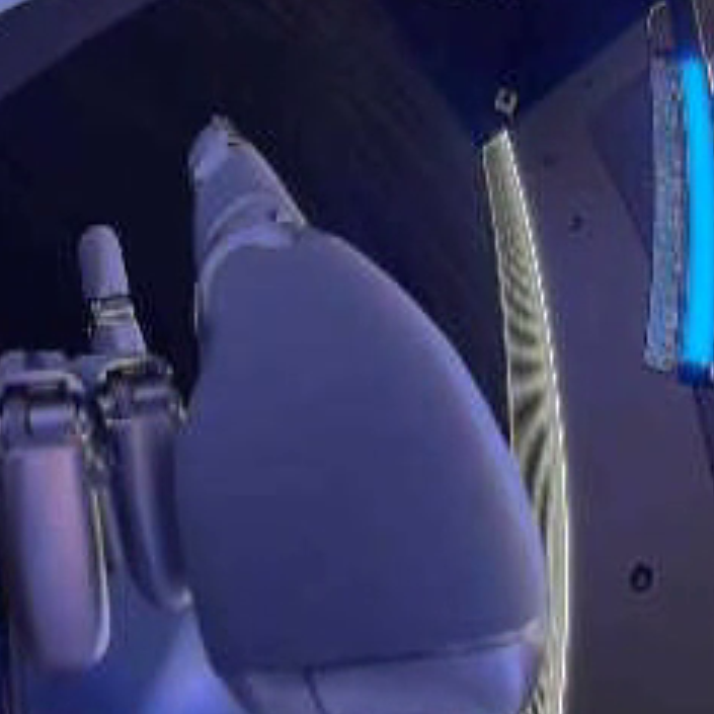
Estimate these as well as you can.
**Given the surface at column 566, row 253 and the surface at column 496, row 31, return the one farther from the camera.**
the surface at column 496, row 31

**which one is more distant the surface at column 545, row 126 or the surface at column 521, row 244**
the surface at column 545, row 126

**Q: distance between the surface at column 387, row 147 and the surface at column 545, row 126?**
about 1.58 m

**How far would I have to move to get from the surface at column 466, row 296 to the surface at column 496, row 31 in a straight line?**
about 1.88 m

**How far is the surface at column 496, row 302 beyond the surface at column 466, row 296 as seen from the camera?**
about 0.28 m

